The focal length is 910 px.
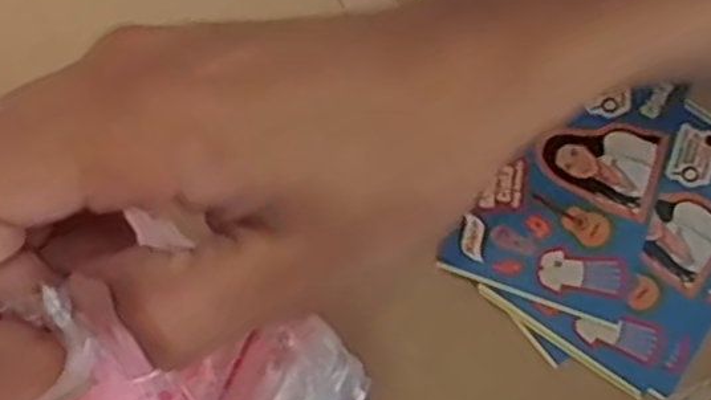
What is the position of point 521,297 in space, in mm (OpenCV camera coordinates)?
(53, 31, 290)

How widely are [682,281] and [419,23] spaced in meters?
0.143

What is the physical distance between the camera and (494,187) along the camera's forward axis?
29.8 cm

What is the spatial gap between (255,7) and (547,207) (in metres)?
0.119

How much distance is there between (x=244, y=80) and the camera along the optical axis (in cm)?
18.0

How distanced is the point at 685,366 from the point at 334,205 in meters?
0.161

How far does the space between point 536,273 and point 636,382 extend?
4.6 cm

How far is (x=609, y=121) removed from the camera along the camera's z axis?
303 mm

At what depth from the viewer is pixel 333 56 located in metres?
0.191

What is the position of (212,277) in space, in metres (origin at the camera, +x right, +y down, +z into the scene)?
(-0.027, 0.015, 0.173)

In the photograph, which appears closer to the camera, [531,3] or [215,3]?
[531,3]

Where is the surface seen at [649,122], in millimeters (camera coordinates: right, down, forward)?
(98, -26, 306)

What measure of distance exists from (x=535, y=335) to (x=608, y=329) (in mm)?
23

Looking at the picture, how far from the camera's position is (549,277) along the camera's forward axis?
0.954ft

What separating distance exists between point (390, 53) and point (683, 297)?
0.499 feet

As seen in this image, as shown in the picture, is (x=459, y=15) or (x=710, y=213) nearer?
(x=459, y=15)

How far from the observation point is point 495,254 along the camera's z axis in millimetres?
293

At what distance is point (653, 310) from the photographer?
289mm

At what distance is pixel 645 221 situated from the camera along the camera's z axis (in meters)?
0.296

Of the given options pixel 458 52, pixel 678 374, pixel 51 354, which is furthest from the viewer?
pixel 678 374

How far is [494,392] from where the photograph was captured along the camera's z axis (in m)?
0.284

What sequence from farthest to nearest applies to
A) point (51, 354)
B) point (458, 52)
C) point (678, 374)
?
point (678, 374) → point (458, 52) → point (51, 354)

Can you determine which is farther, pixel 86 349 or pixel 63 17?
pixel 63 17
